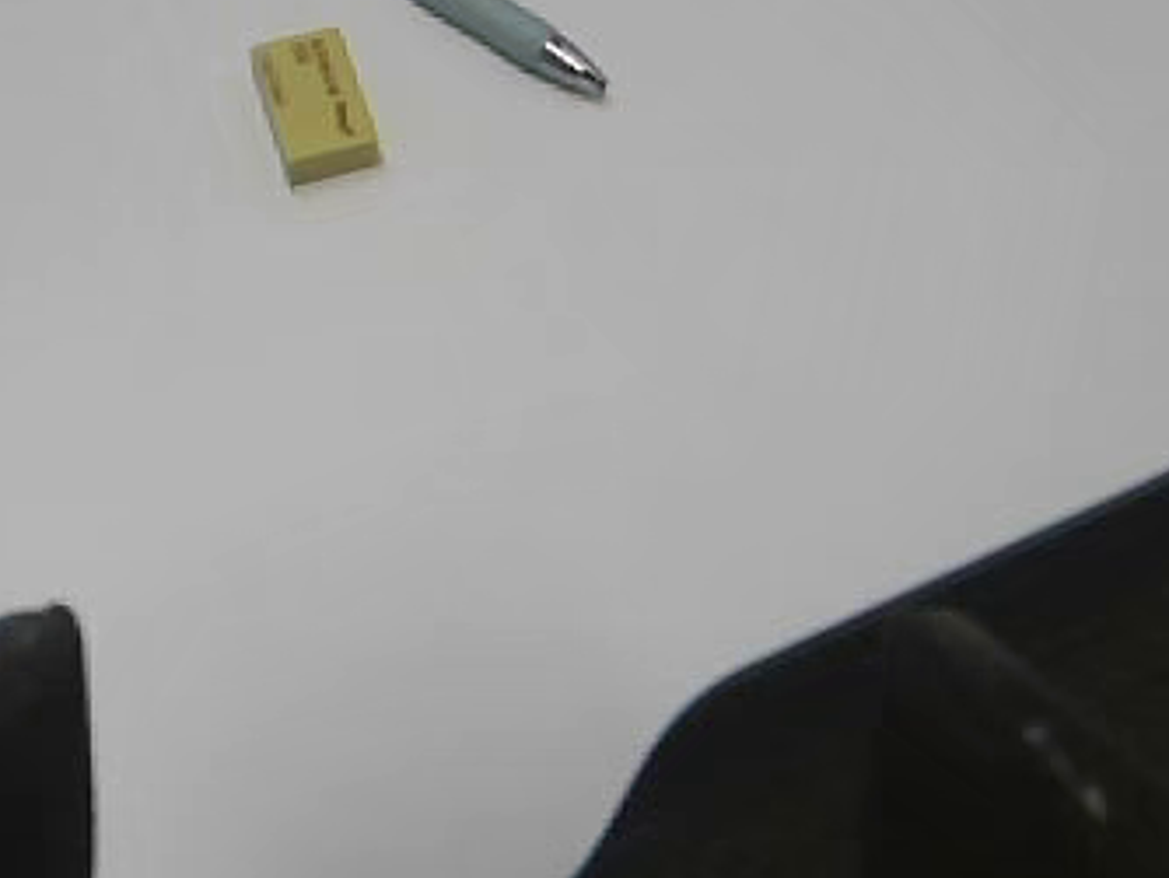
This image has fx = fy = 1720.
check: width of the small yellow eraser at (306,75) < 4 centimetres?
yes
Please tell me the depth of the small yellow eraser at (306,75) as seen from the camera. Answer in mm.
383 millimetres
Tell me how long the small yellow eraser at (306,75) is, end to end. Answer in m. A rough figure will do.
0.03 metres
